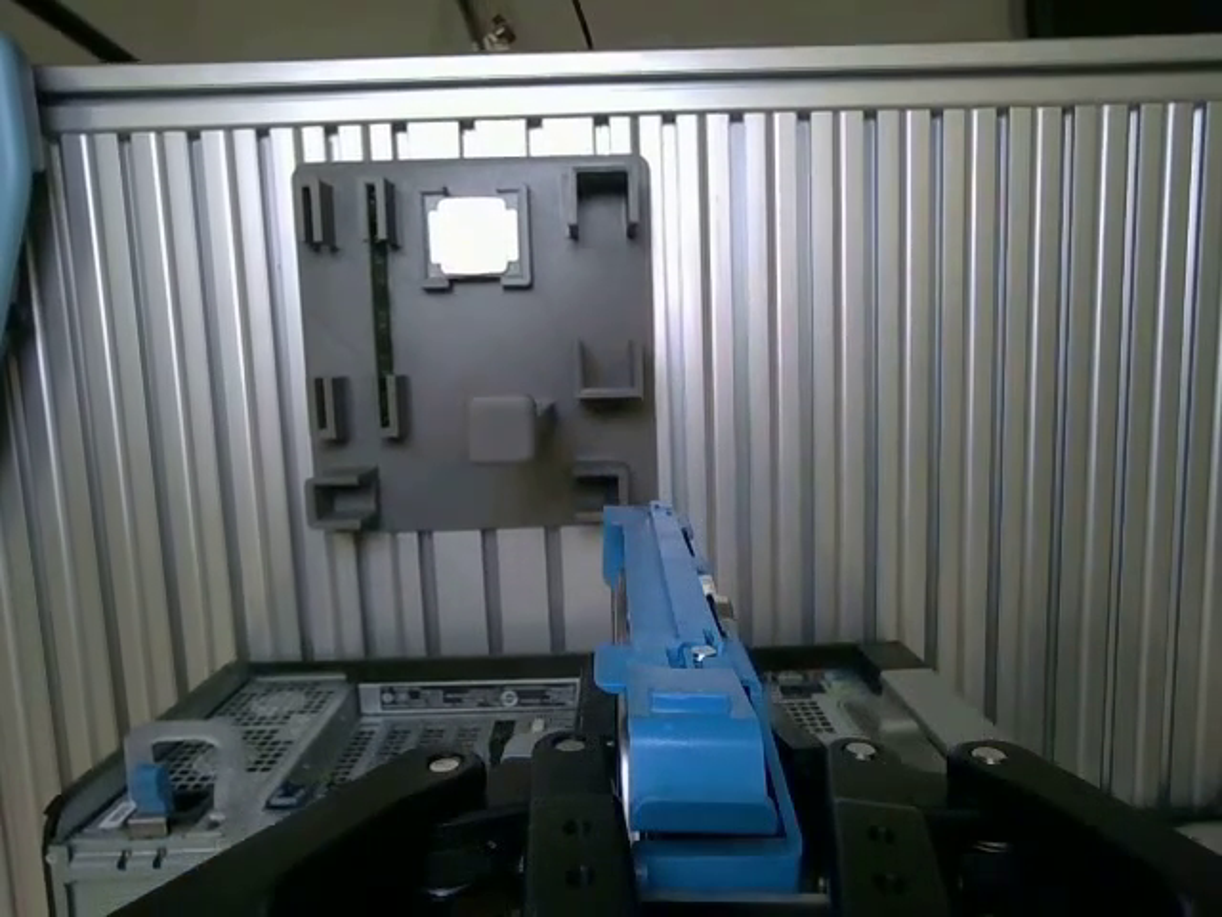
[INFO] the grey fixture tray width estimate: 20.3 cm
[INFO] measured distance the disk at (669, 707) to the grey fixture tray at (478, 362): 35.5 cm
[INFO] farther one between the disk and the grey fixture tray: the grey fixture tray
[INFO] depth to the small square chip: 43.0 cm
